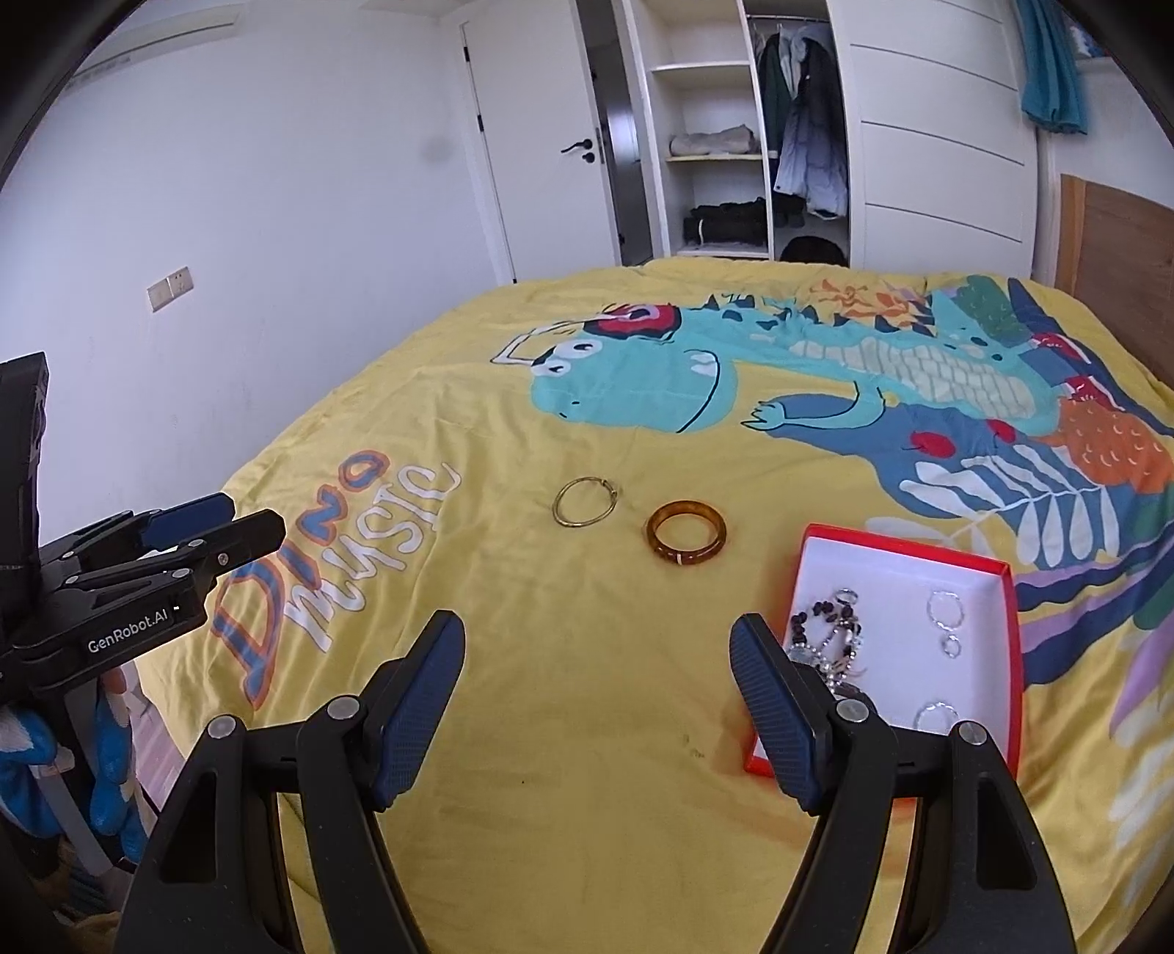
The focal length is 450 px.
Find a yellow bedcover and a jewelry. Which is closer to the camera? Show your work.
Yellow bedcover: at (585, 806), depth ≈ 24.8 cm
Jewelry: at (613, 494), depth ≈ 47.8 cm
Comparison: 24.8 < 47.8
Answer: yellow bedcover
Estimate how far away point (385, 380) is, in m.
0.869
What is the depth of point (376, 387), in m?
0.850
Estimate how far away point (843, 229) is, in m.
1.259
